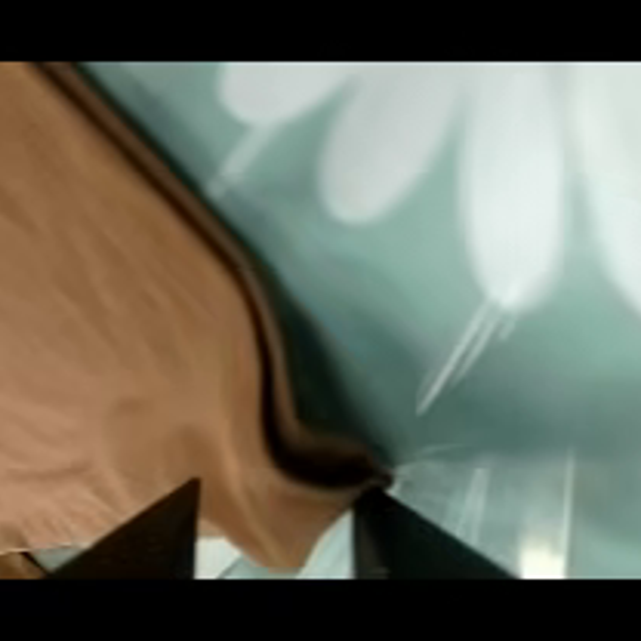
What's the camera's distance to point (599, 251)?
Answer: 11.1 cm.
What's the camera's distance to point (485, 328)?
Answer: 13.2 cm.
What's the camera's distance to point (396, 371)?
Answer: 15.1 cm.
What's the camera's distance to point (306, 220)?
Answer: 13.4 cm.
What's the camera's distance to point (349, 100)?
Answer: 11.3 cm.
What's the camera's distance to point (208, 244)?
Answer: 14.7 cm.
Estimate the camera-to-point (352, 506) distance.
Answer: Roughly 18.4 cm.
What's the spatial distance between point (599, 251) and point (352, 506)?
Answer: Looks like 10.0 cm.
